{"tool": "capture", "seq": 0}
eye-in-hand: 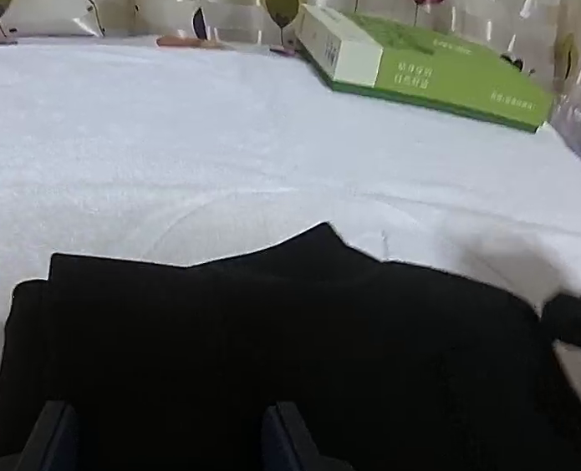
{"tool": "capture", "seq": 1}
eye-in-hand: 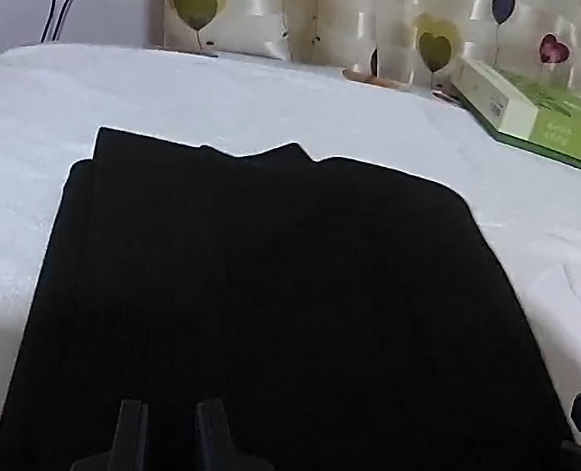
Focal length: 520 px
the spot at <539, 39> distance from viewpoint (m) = 0.623
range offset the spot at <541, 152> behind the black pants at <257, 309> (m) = 0.316
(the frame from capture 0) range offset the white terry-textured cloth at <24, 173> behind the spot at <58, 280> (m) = 0.092
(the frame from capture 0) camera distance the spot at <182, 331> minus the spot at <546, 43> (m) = -0.532
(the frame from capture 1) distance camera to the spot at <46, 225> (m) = 0.233
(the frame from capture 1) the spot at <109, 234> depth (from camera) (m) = 0.182
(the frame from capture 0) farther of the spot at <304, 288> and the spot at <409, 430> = spot at <304, 288>
